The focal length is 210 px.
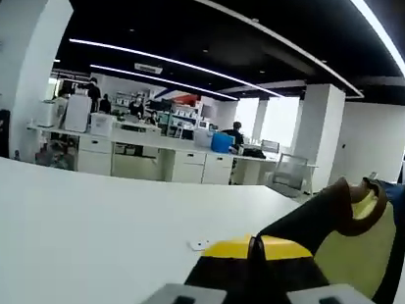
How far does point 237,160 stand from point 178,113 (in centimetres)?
277.0

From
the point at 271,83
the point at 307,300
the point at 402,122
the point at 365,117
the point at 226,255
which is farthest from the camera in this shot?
the point at 271,83

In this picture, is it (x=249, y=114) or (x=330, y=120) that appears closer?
(x=330, y=120)

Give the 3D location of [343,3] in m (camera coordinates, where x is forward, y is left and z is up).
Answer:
(1.520, -1.509, 1.788)

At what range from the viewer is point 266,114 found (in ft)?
17.842

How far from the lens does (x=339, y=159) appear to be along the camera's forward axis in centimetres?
432.3

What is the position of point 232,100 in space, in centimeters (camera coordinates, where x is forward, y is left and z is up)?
(568.2, -80.0, 145.4)

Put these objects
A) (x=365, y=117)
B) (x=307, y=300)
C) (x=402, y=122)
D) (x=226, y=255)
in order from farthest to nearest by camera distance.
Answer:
1. (x=365, y=117)
2. (x=402, y=122)
3. (x=226, y=255)
4. (x=307, y=300)

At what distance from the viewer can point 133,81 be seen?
582.4cm

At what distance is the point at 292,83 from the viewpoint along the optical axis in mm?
4565

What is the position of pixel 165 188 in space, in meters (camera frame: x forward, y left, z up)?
(1.019, 0.192, -0.181)

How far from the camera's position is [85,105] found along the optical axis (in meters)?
1.983

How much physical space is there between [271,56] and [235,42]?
78.3cm

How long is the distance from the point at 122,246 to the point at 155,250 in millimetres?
97

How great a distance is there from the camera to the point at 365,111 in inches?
150.03

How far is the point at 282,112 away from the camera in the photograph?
5.317 metres

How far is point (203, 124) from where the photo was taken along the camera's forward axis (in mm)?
5390

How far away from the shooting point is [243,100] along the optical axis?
17.918 ft

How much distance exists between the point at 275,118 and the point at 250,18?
136.82 inches

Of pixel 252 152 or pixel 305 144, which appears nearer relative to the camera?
pixel 252 152

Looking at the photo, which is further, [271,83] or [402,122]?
[271,83]

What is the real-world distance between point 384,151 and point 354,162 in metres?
0.839

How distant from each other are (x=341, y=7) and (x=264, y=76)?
3047mm
